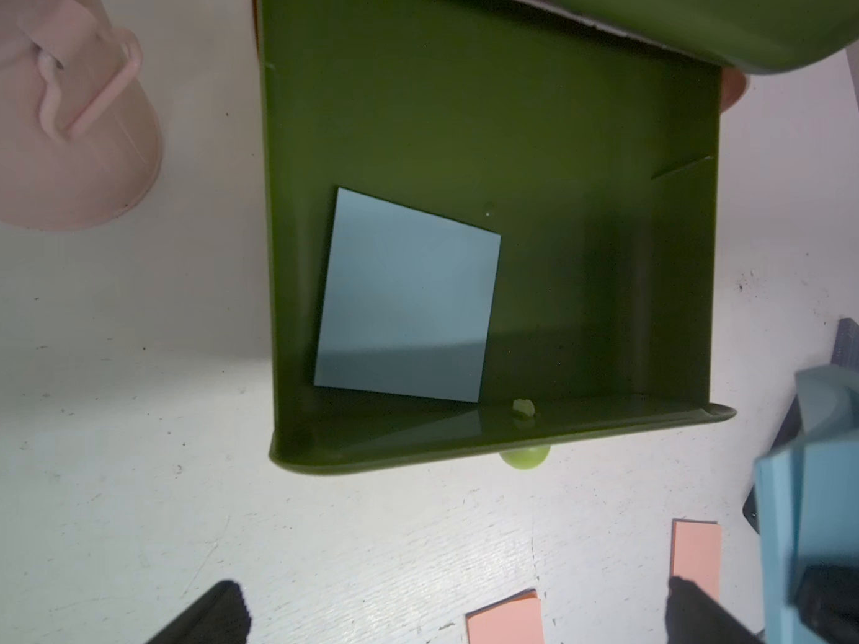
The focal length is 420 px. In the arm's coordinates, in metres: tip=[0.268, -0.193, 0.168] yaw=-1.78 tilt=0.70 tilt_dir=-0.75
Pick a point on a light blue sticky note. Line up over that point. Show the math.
Light blue sticky note: pixel (407, 298)
Going straight down, the gripper lands at: (357, 493)
Error right in the picture ≈ 0.008 m
Error up in the picture ≈ 0.090 m
Picture right, in the arm's axes = (cos(yaw), sin(yaw)) = (cos(-1.78), sin(-1.78)) = (-0.208, -0.978)
Picture up, in the arm's axes = (-sin(yaw), cos(yaw)) = (0.978, -0.208)
Move = error right * picture right + error up * picture up = 0.008 * (-0.208, -0.978) + 0.090 * (0.978, -0.208) = (0.086, -0.027) m
Goal = tip + move = (0.268, -0.193) + (0.086, -0.027) = (0.354, -0.220) m
Length of the move = sqrt(0.086^2 + (-0.027)^2) = 0.090 m
Lined up already (within 0.02 m)? 0.090 >= 0.02, so no
